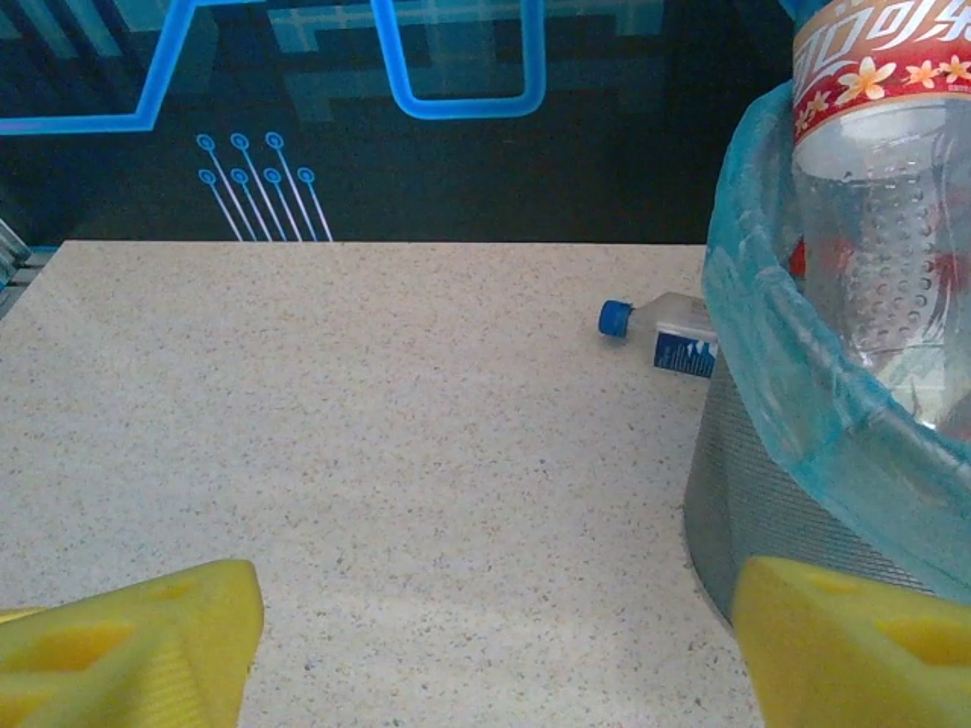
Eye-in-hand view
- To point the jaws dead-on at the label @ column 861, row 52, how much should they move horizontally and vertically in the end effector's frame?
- It's 4.8 inches right and 3.2 inches up in the gripper's frame.
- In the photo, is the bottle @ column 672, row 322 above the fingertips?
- Yes.
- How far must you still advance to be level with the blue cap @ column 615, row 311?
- Around 16.0 inches to go.
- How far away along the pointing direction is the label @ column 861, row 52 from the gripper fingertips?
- Close to 6.1 inches.
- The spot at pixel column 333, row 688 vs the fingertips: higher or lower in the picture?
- In the picture, the spot at pixel column 333, row 688 appears lower than the fingertips.
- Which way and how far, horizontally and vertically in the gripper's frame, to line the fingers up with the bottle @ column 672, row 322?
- Move 5.7 inches right and 4.0 inches down.
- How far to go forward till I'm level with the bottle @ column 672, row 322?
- About 14.7 inches.
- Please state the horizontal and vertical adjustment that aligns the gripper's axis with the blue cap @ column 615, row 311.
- Shift 4.1 inches right and 4.2 inches down.
